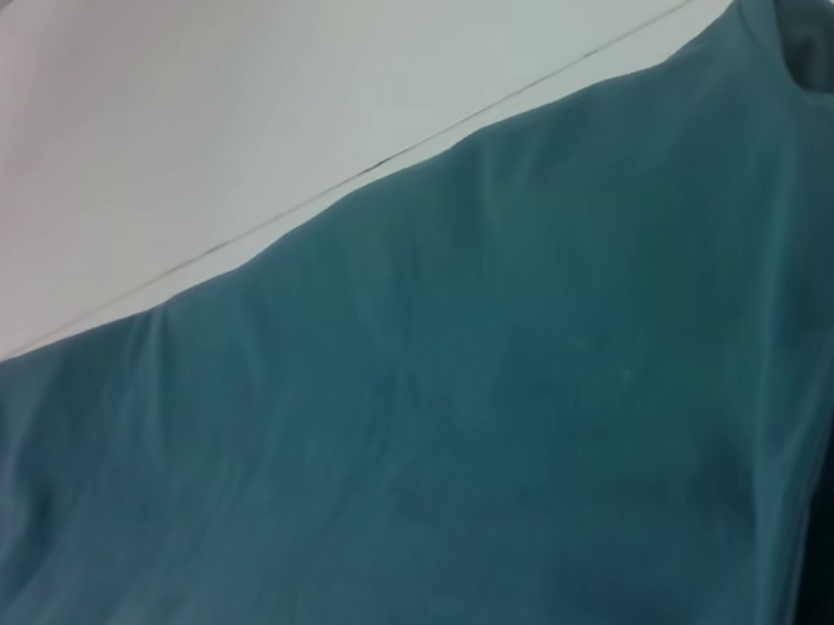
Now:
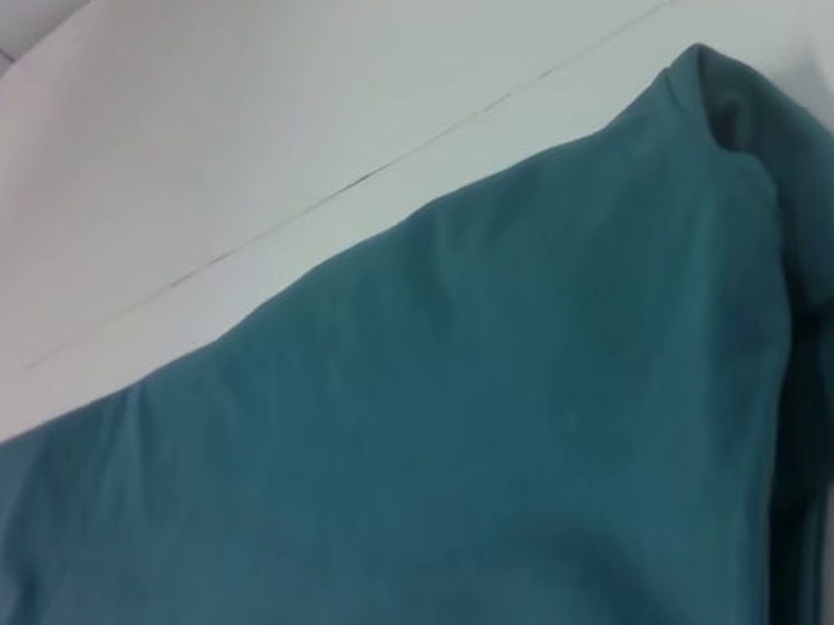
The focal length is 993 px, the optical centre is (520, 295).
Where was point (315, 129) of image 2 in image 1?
[323, 106]
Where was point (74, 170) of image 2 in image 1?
[57, 139]
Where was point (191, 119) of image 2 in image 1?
[184, 88]
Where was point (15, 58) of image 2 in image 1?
out of view
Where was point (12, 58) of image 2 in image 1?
out of view
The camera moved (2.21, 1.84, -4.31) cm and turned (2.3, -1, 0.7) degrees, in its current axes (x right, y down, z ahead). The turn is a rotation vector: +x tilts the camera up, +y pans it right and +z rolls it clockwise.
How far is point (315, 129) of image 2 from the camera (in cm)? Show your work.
Same point in image 1: (323, 106)
Lens distortion: small
Corrected for the turn = (323, 106) rotated by (-2.3, 1, -0.7) degrees = (340, 150)
Shift in x = 340 - 315 = 25 px
Pixels from centre = 340 - 520 = -180 px
Depth = (focal length * move right - pixels from centre * move ahead) / shift = (993 * 2.21 - (-180) * (-4.31)) / 25 = (2194.53 - 775.8) / 25 = 1418.73 / 25 = 56.7 cm
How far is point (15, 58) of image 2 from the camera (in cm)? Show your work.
Same point in image 1: out of view, so can't triangulate
Estimated depth: about 119.3 cm
